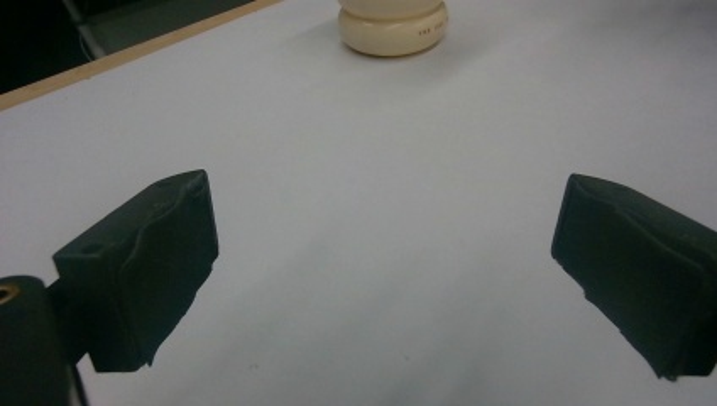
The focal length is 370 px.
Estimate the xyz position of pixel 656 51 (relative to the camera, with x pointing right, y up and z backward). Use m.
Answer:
(0.251, 0.128, -0.307)

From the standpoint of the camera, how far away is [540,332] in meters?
0.15

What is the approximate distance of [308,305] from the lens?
16.9cm

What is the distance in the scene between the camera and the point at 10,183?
0.25 meters

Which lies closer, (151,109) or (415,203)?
(415,203)

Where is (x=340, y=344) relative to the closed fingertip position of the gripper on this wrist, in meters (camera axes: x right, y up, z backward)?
(-0.012, -0.064, -0.048)

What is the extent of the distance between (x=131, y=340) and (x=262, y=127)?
22.9 cm

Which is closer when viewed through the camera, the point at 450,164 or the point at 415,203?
the point at 415,203

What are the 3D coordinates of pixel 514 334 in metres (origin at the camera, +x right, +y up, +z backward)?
(0.065, -0.054, -0.152)

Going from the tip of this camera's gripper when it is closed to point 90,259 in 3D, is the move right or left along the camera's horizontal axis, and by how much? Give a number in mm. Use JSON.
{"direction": "left", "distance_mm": 47}

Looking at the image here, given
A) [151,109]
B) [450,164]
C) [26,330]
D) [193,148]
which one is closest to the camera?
[26,330]

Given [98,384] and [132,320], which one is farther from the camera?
[98,384]

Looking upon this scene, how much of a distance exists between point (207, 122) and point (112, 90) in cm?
13.1

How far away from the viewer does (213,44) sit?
0.40 meters

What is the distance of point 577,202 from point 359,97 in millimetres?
237

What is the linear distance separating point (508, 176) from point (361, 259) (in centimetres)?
10.3

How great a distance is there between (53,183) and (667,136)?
406mm

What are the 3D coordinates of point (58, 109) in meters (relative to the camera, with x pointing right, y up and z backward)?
(-0.265, 0.083, -0.321)

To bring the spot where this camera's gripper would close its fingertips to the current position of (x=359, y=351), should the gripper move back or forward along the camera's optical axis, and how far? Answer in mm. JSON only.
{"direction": "forward", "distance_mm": 45}

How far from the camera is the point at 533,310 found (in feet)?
0.52

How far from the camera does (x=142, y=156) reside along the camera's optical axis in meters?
0.26

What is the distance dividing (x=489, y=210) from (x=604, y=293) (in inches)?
5.13

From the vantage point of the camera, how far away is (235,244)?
0.20 m

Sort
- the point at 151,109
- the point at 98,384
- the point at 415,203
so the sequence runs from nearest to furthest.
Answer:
the point at 98,384 → the point at 415,203 → the point at 151,109

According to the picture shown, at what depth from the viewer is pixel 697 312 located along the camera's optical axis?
0.06m

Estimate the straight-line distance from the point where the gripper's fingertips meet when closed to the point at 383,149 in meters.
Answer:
0.14

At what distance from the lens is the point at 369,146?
24.9cm
